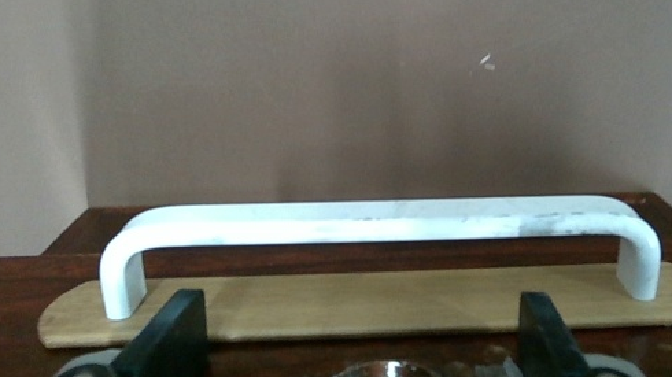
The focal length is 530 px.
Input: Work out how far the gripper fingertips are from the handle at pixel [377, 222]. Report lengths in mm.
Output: Looks like 31 mm.
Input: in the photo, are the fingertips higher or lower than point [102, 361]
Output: The fingertips are higher in the photo.
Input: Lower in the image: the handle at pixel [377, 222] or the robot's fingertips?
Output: In the image, the robot's fingertips appear lower than the handle at pixel [377, 222].
